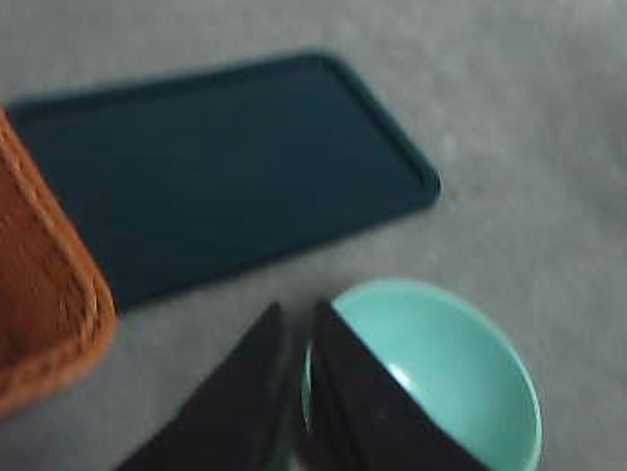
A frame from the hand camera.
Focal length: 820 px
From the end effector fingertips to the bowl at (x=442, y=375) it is 0.351 meters.
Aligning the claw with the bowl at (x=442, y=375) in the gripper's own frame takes 0.076 meters right and 0.212 meters down.
